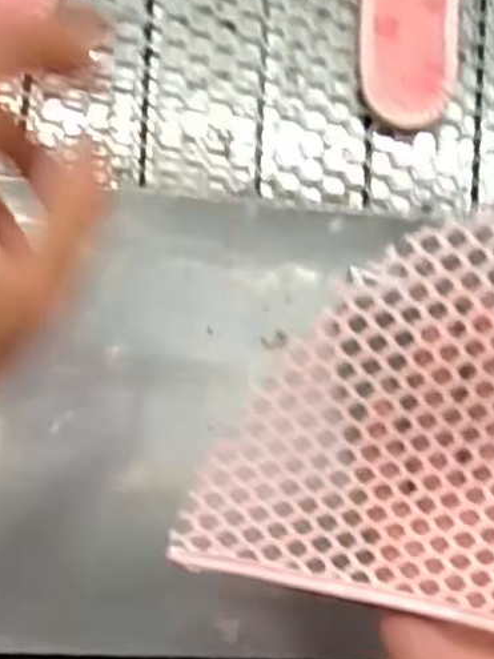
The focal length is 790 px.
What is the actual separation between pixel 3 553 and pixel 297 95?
1.044ft

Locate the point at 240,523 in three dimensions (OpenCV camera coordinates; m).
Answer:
(-0.003, 0.076, 0.300)

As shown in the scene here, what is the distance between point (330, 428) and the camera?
1.001ft

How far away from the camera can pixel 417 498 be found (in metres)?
0.306

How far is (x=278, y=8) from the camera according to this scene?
1.688 ft

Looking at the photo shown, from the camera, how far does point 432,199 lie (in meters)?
0.503

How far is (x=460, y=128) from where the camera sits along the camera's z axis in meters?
0.513

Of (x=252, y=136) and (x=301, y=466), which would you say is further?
(x=252, y=136)

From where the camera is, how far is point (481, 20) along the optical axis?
1.723ft

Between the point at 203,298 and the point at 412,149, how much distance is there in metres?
0.165

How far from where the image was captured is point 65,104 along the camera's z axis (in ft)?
1.609

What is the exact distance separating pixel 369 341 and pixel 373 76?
9.50 inches

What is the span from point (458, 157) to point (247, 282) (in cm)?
16.2

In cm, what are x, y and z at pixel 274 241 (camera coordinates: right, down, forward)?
(1.6, -4.3, 44.9)

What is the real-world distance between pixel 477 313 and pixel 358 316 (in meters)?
0.045

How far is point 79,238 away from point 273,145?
25.9cm

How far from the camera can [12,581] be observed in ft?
1.484

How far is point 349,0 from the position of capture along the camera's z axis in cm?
51.9

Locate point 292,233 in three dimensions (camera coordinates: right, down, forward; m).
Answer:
(0.025, -0.047, 0.451)
